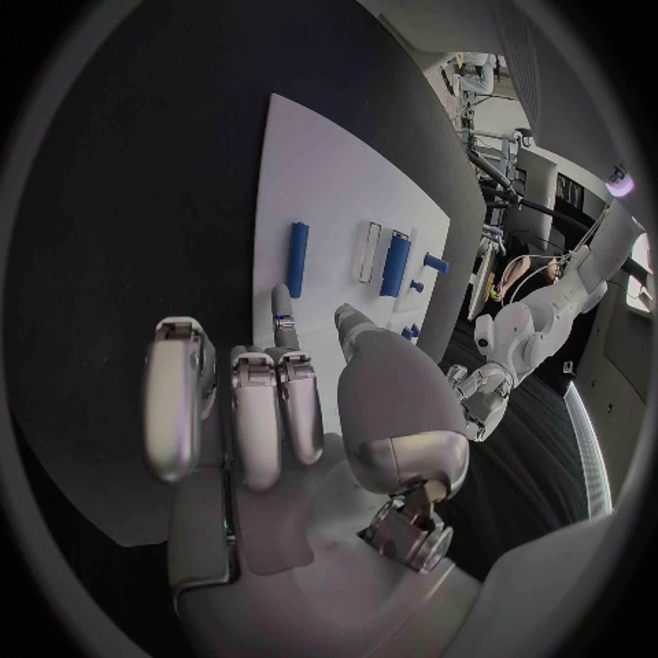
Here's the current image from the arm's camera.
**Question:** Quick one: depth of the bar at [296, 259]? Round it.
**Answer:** 6 inches

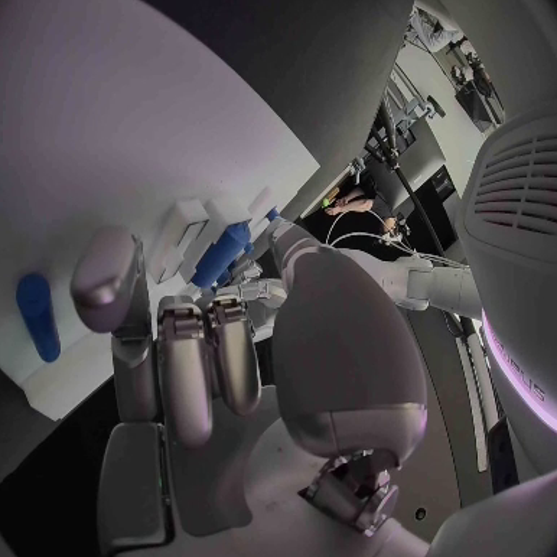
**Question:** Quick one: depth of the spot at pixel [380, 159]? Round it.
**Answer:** 27 inches

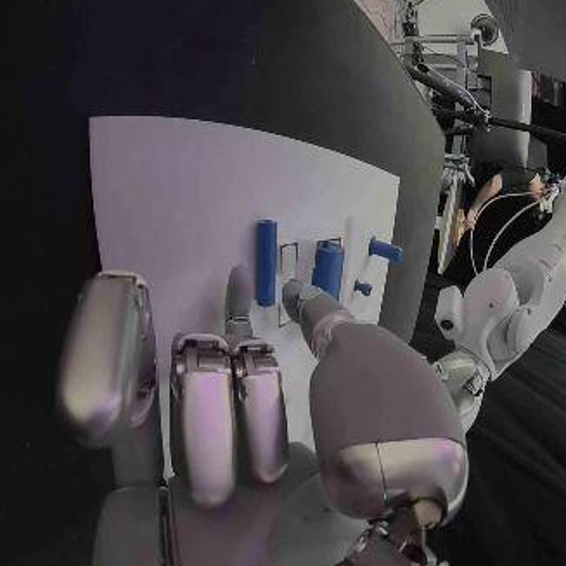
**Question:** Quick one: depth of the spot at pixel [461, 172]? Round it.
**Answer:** 47 inches

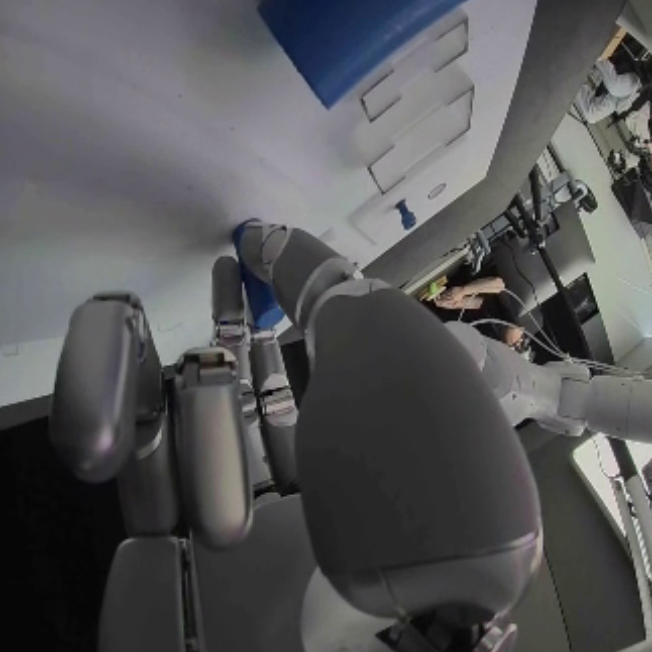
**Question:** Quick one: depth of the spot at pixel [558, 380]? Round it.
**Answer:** 16 inches

